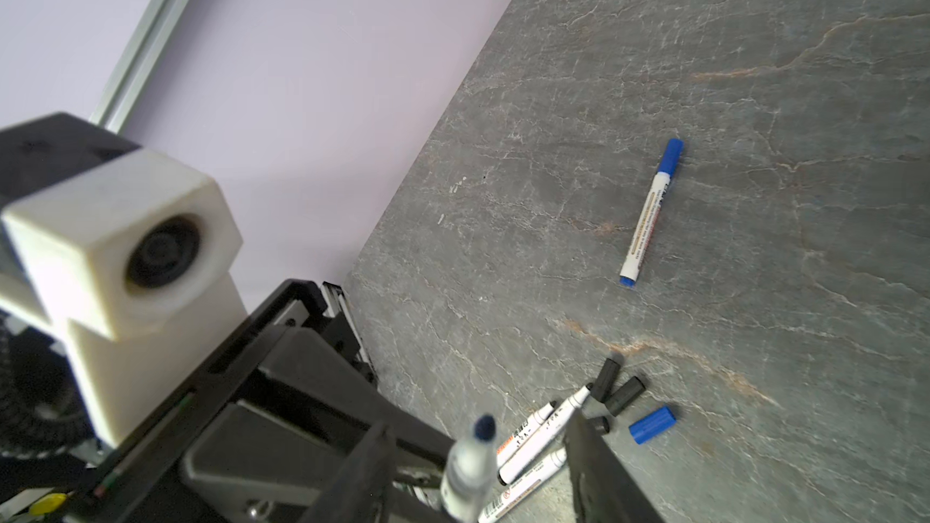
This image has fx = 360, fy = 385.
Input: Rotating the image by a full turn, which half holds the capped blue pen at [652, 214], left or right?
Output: Right.
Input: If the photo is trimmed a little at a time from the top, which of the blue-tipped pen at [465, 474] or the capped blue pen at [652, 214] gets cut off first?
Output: The capped blue pen.
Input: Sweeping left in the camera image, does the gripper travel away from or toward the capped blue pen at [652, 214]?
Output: Away from.
